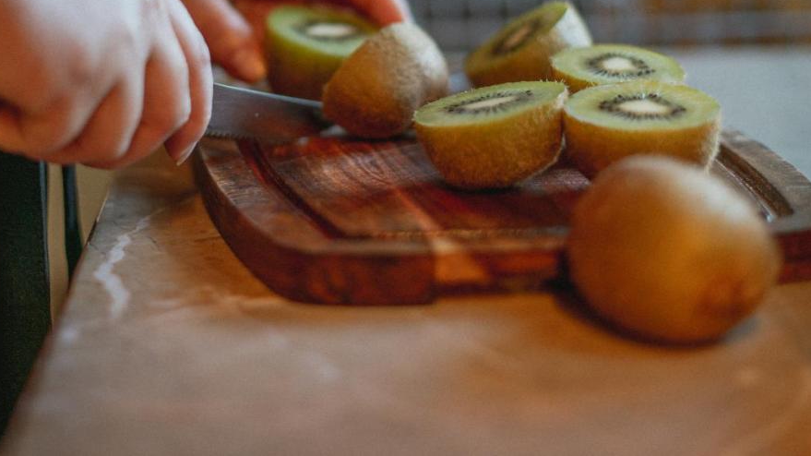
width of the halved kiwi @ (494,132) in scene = 1.8 inches
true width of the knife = 0.7 inches
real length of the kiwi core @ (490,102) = 1.1 inches
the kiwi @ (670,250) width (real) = 2.0 inches
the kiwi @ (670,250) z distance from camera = 19.3 inches
